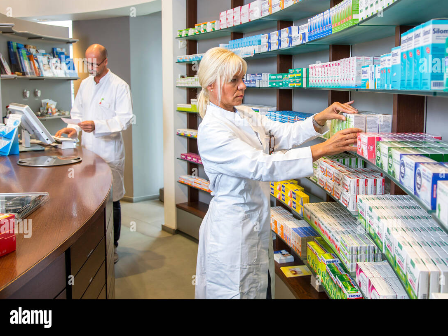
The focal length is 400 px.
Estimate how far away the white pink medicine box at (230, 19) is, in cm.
421.9
